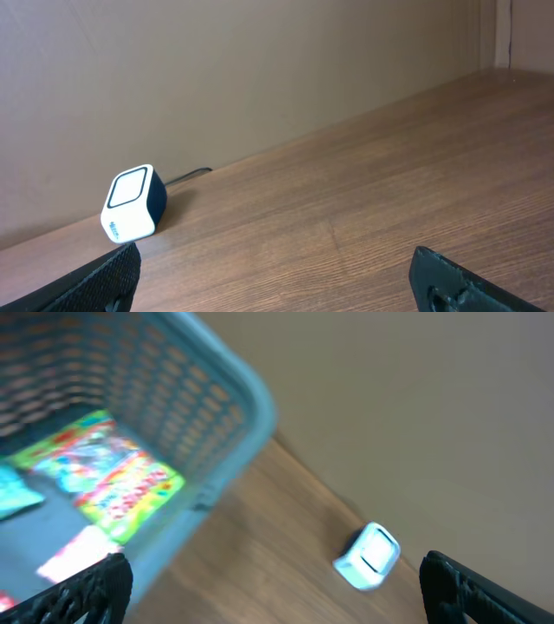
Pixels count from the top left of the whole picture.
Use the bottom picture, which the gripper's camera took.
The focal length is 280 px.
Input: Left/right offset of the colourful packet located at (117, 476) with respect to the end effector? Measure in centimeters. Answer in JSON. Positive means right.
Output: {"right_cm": -23.9}
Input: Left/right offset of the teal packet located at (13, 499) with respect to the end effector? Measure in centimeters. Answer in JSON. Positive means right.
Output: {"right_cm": -33.0}
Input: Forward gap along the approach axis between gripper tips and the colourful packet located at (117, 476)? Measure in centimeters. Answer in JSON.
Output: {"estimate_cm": 29.6}
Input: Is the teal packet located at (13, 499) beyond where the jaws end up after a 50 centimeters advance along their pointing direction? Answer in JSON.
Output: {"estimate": false}
